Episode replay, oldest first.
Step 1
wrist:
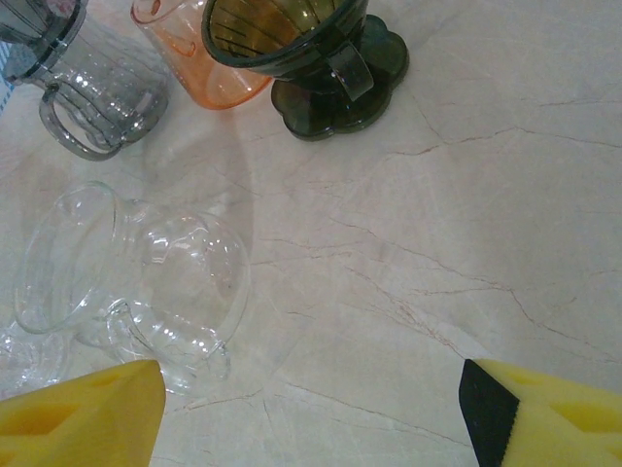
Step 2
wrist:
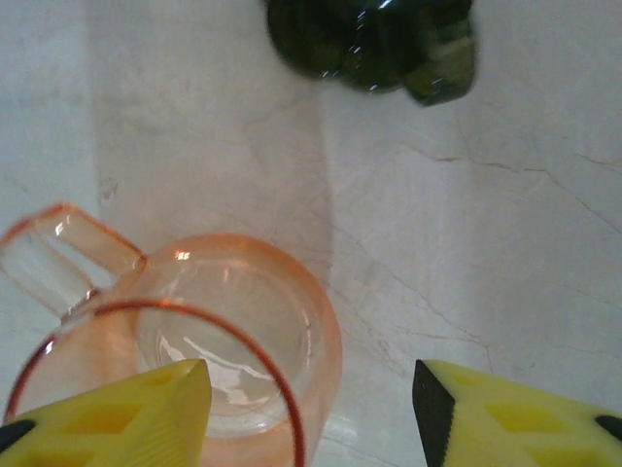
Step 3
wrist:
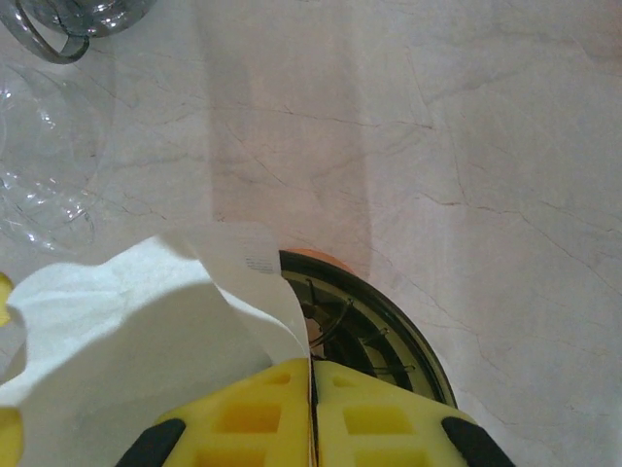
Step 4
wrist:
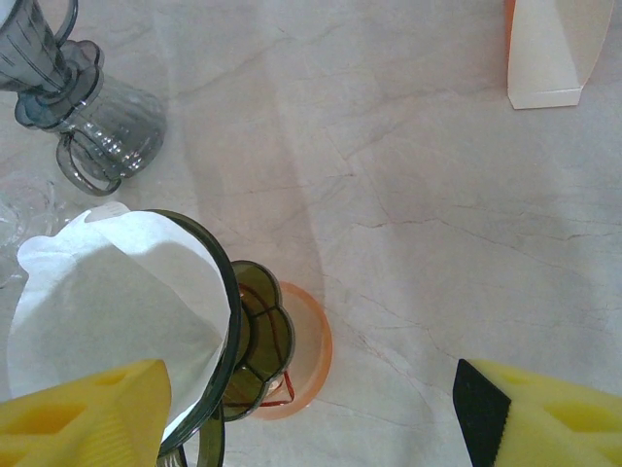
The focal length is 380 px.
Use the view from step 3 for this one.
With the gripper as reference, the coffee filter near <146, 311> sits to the left.
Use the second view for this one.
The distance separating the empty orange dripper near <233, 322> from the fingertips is 9.1 centimeters.
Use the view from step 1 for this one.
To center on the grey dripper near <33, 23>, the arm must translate left.
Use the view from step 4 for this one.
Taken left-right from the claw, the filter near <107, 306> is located 10.0 centimeters left.
